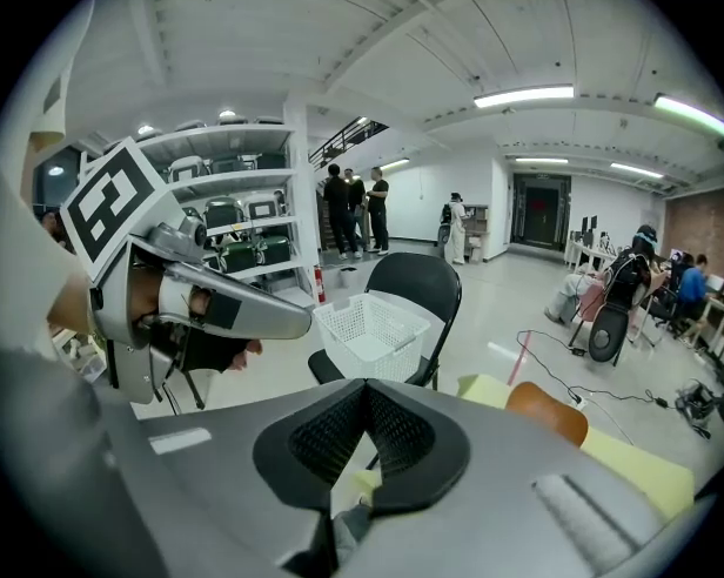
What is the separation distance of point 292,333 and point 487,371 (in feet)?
4.390

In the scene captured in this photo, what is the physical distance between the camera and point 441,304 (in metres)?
0.552

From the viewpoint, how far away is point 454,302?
51.5 centimetres

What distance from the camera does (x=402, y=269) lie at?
2.334ft

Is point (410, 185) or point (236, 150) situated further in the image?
point (410, 185)

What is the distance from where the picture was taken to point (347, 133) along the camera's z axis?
14.675 feet

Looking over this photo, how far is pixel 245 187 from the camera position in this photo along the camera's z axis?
1.492 metres

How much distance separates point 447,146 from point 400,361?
4.829 metres

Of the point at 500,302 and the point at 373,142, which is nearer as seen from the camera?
the point at 500,302

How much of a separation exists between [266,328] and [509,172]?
21.103ft

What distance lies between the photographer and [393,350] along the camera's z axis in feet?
1.396

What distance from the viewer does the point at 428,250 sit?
398.4 centimetres

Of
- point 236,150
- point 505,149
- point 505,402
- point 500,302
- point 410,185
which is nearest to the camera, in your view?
point 505,402

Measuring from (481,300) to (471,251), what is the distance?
2.094 metres

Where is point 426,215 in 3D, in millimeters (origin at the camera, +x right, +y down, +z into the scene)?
(1751, -2027, 4536)

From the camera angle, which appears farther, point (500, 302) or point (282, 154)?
point (500, 302)

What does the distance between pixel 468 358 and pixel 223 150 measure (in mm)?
2850

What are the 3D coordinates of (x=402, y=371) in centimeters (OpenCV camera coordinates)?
(12.6, 25.9, 51.9)

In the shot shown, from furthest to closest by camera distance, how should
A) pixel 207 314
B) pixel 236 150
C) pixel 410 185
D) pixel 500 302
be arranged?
pixel 410 185 → pixel 500 302 → pixel 236 150 → pixel 207 314

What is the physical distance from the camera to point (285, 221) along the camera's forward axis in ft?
4.800

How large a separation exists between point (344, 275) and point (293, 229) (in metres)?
0.932

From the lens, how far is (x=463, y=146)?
3113 millimetres

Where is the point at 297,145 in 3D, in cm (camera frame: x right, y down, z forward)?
(-63.5, -141.2, 142.5)
